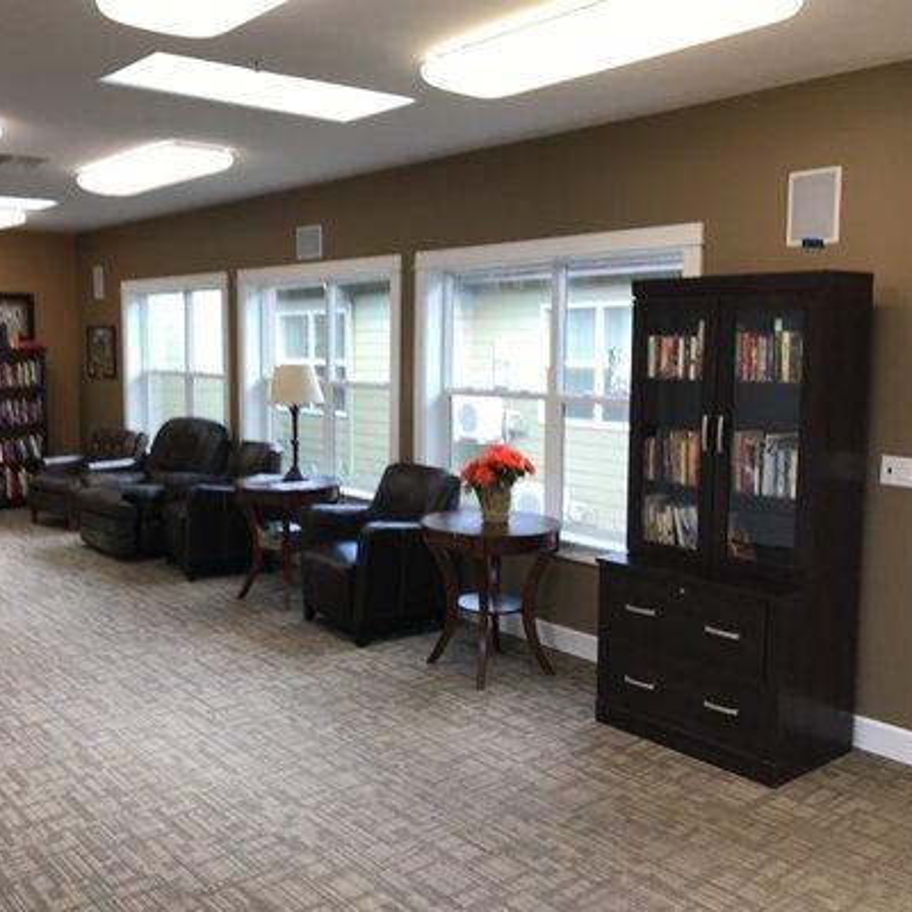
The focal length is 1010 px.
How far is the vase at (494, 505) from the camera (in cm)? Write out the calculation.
Opposite edges: (494, 485), (494, 526)
Actual size: about 19.9 cm
Size in the image = 526 - 485 = 41 px
Distance = focal length * actual size / size in the image = 1010 * 19.9 / 41 = 490.2 cm
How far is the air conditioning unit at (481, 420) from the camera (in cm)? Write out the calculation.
Opposite edges: (451, 419), (504, 419)
Actual size: about 30.6 cm
Size in the image = 504 - 451 = 53 px
Distance = focal length * actual size / size in the image = 1010 * 30.6 / 53 = 583.1 cm
